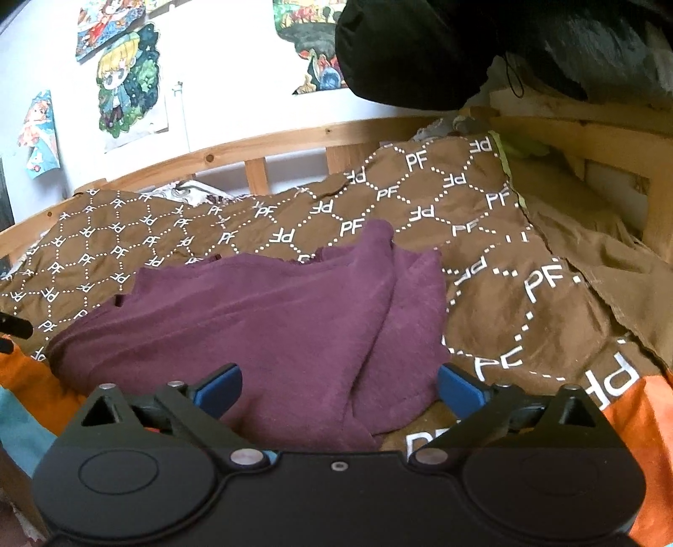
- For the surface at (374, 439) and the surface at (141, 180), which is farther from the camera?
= surface at (141, 180)
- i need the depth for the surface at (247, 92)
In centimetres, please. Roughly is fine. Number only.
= 64
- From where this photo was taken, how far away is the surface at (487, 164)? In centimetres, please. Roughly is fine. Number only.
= 38
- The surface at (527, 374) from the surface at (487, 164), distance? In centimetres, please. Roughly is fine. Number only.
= 34
